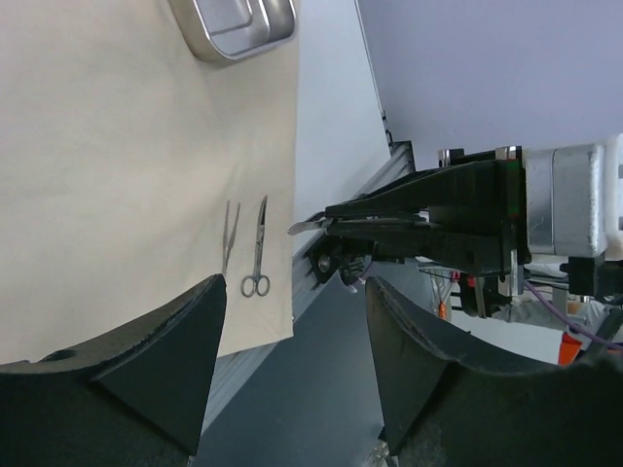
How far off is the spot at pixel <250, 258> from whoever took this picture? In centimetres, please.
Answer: Roughly 50.6 centimetres.
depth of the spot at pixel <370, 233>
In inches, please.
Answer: Roughly 10.0 inches.
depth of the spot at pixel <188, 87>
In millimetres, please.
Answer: I'd estimate 419 millimetres.
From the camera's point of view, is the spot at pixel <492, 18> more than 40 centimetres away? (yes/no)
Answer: yes
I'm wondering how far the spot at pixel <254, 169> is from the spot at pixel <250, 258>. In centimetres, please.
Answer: approx 11.6 centimetres
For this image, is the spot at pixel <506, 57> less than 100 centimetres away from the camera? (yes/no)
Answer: yes
